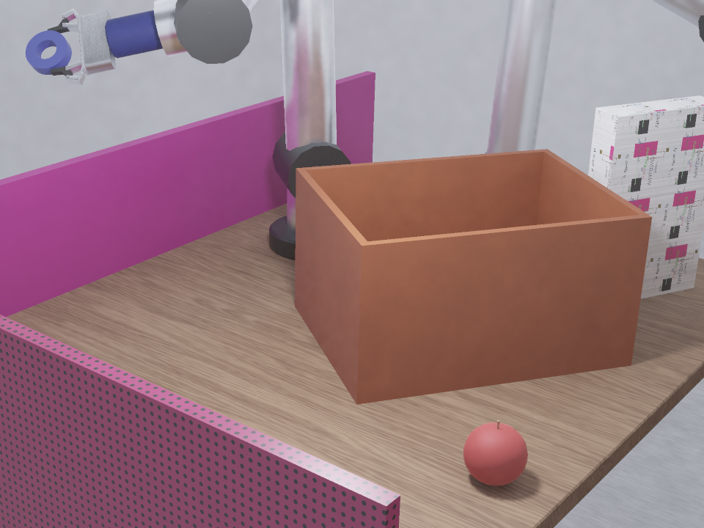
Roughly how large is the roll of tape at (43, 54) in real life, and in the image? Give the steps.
Actual size ≈ 6.3 cm
Opposite edges: (29, 63), (66, 41)
Size in the image = √((66 - 29)² + (63 - 41)²) = 43 px
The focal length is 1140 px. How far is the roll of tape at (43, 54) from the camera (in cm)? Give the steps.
Distance = focal length × actual size / size in the image = 1140 × 6.3 / 43 = 167.0 cm
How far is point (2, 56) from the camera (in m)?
4.06
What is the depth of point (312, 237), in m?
1.58
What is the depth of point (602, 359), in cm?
155.2
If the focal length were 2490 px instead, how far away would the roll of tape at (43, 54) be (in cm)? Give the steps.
Distance = focal length × actual size / size in the image = 2490 × 6.3 / 43 = 364.8 cm
